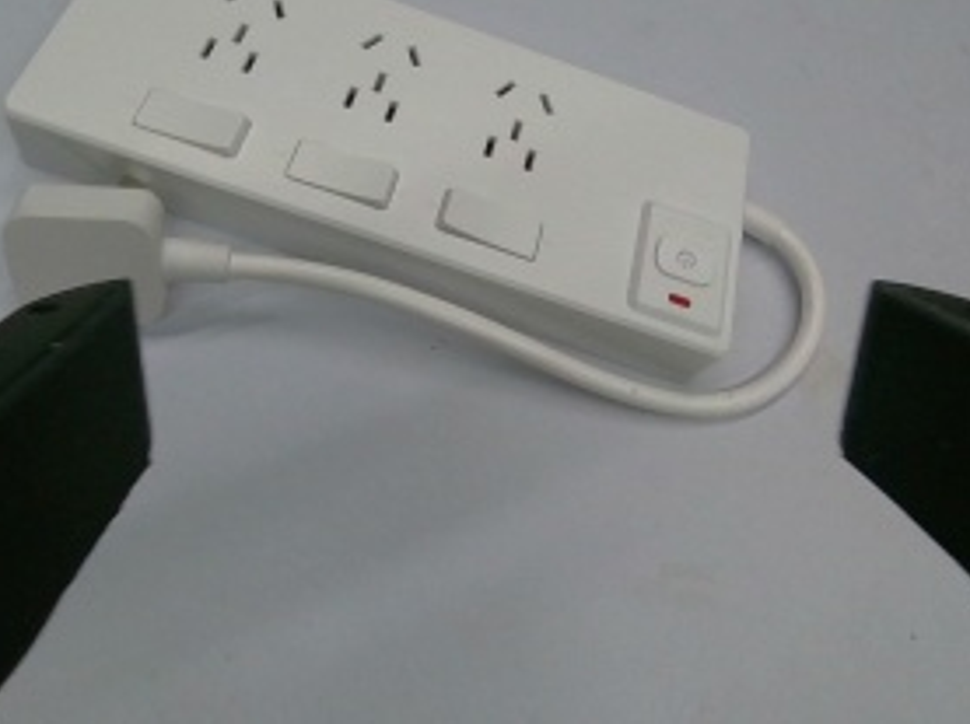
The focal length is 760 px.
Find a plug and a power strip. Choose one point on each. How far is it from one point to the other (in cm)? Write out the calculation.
Plug: at (89, 232), depth ~ 18.3 cm
Power strip: at (376, 145), depth ~ 22.1 cm
Gap in the image plane ~ 7.3 cm
Depth gap = 22.1 - 18.3 = 3.8 cm
Total distance = sqrt(gap in the image plane**2 + depth gap**2) = sqrt(7.3**2 + 3.8**2) = 8.2 cm
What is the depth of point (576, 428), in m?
0.223
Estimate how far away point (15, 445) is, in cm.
6.9
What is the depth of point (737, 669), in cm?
20.4
